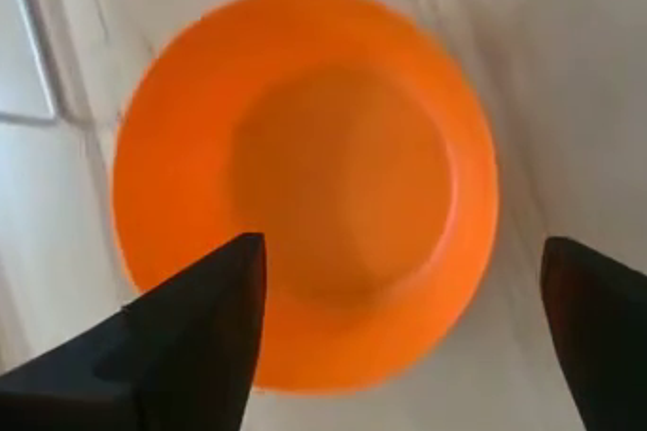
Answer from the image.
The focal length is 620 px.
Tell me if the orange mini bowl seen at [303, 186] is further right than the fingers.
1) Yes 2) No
2
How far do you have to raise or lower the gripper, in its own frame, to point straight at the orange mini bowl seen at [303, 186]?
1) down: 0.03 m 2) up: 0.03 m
1
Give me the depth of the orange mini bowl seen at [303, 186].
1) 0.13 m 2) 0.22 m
2
